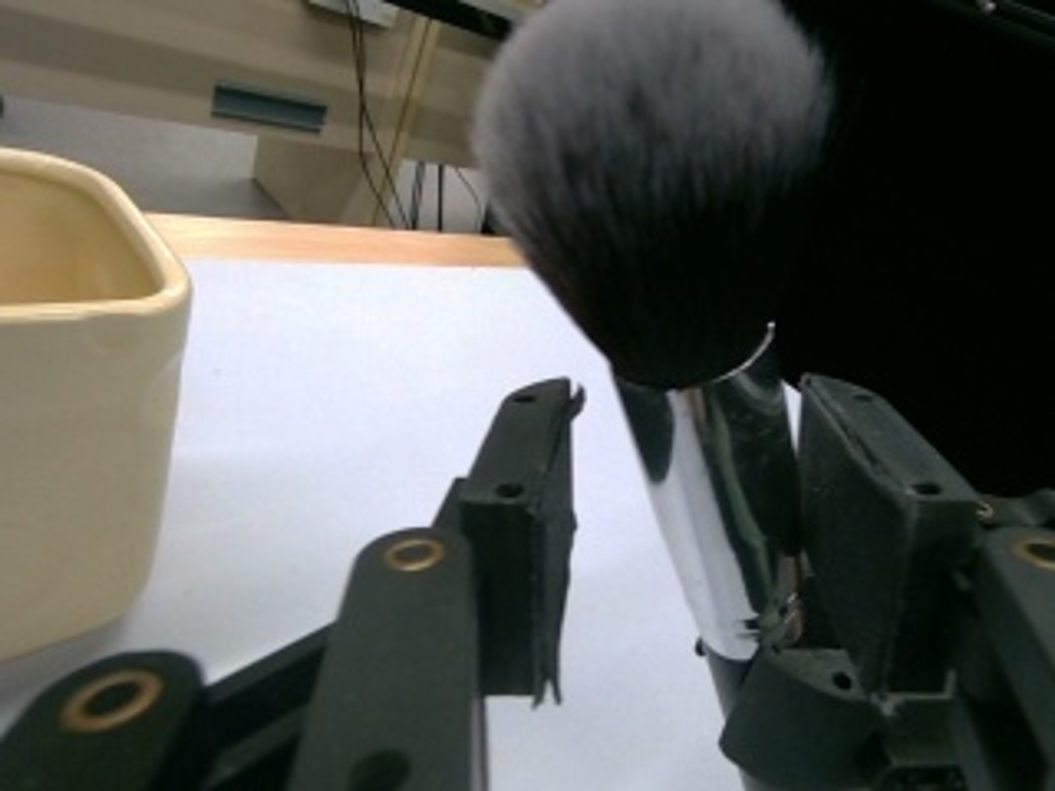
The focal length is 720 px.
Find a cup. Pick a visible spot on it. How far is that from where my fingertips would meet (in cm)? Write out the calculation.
Where the fingertips would meet: at (675, 442), depth ~ 11.4 cm
Cup: at (31, 430), depth ~ 15.0 cm
Forward = object depth - fingertip depth = 15.0 - 11.4 = 3.6 cm
Right of the fingertips ~ -13.3 cm
Down from the fingertips ~ 0.0 cm
Straight-line distance = sqrt(forward**2 + right**2 + down**2) = sqrt(3.6**2 + (-13.3)**2 + 0.0**2) = 13.8 cm
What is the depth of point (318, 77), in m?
1.392
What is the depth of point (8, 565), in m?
0.166
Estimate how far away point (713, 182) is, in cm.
5.9
